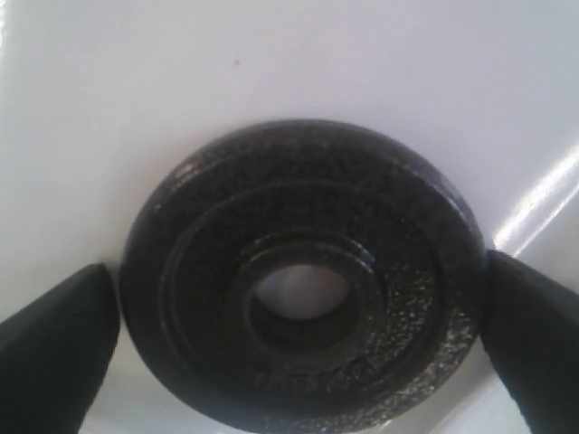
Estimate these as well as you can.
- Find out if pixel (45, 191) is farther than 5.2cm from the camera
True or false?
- True
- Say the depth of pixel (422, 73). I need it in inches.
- Around 4.1in
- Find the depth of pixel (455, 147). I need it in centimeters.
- Around 11.0cm
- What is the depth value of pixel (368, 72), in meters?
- Around 0.105m
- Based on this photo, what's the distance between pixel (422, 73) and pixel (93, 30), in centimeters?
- Around 7.6cm
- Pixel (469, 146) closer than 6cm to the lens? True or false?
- False
